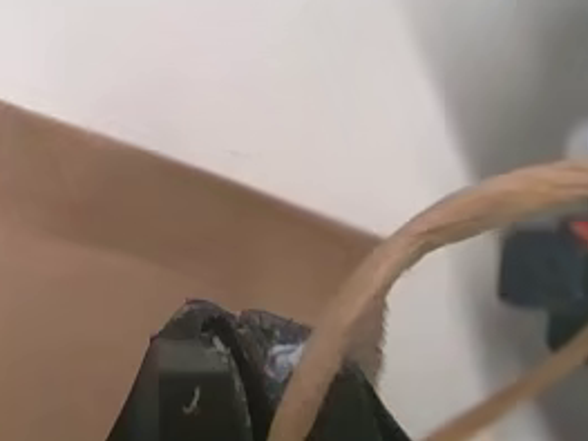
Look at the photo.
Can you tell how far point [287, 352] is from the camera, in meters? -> 0.076m.
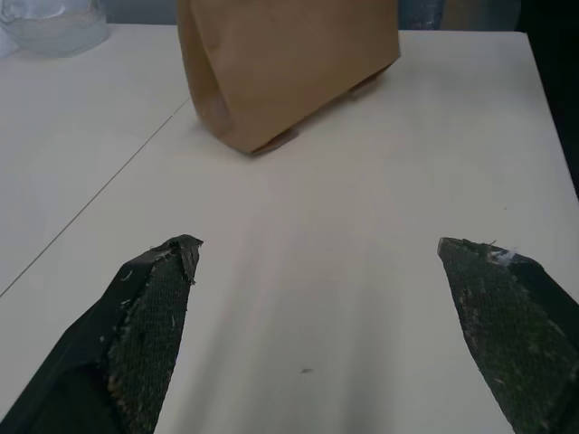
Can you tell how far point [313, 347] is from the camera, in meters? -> 0.205m.
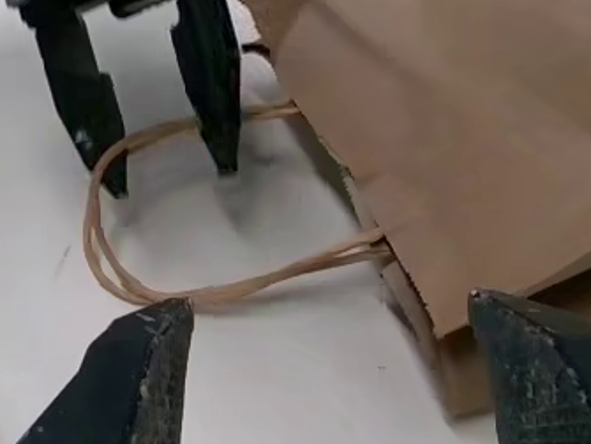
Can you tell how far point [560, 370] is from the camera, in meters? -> 0.075m.
